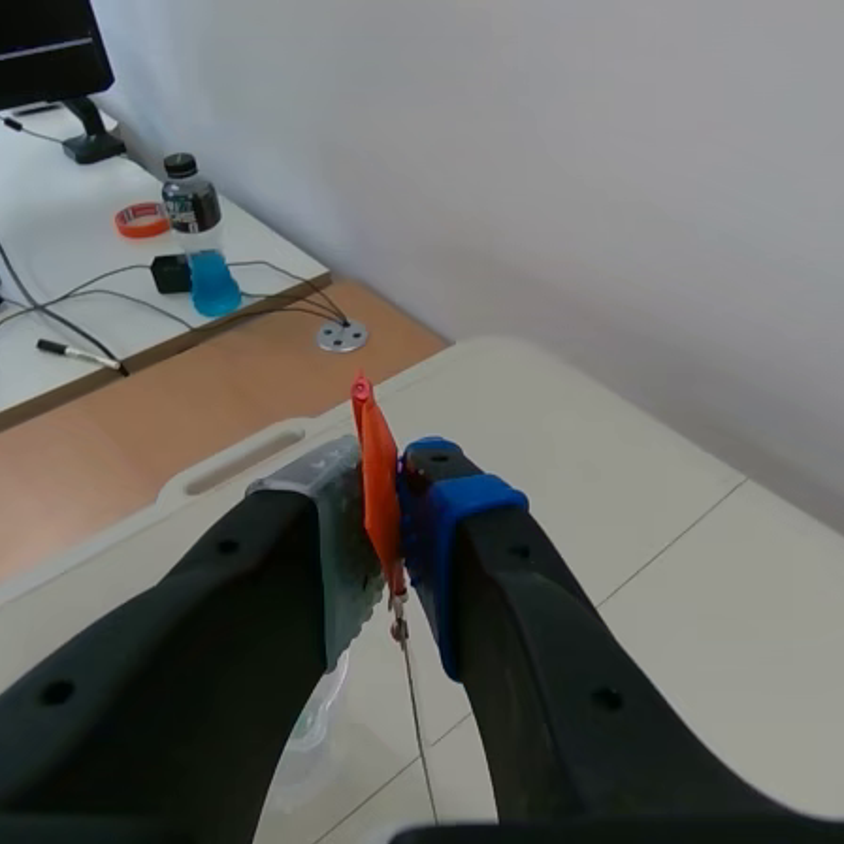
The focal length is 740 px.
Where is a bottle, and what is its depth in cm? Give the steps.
Location: (189, 196)
Edge pixels: (177, 153), (225, 314)
Size in pixels = sqrt((225 - 177)**2 + (314 - 153)**2) = 168 px
Actual size ~ 22.9 cm
Depth = focal length * actual size / size in pixels = 740 * 22.9 / 168 = 100.9 cm
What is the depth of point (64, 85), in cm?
122.1
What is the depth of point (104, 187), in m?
1.356
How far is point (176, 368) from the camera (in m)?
0.996
